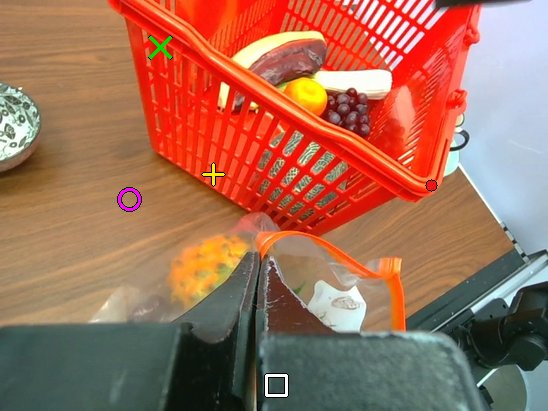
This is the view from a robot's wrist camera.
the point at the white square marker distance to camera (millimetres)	30
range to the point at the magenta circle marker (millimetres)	423
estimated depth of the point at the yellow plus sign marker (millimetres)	418
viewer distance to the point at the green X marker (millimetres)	288
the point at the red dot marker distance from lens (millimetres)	263
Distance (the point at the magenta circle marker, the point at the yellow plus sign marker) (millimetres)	113
